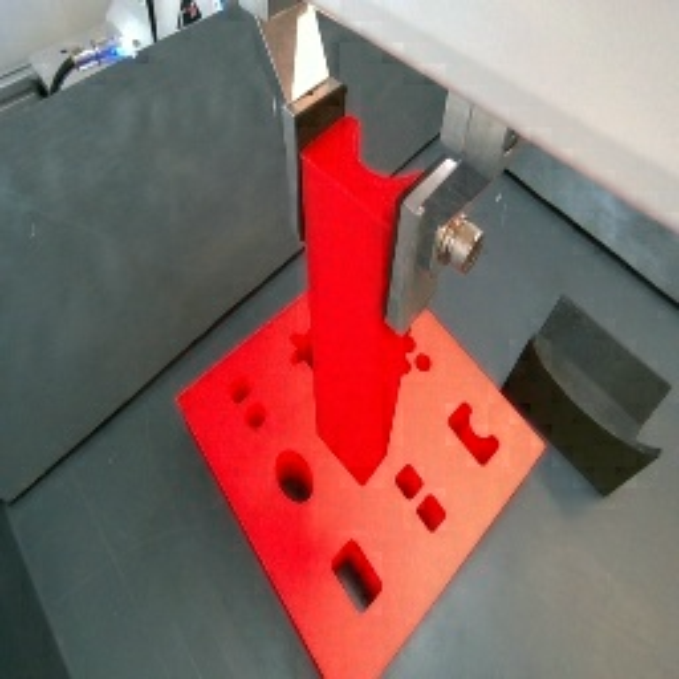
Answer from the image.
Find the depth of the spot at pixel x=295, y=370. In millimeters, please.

The spot at pixel x=295, y=370 sits about 375 millimeters away.

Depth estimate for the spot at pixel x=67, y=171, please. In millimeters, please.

The spot at pixel x=67, y=171 sits about 353 millimeters away.

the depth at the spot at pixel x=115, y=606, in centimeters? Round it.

It's roughly 33 centimeters from the lens.

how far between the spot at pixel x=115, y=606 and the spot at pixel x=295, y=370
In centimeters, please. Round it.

Roughly 20 centimeters in a straight line.

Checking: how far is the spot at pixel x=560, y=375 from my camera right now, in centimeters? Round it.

Close to 43 centimeters.

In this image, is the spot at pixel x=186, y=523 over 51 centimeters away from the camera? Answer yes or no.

No

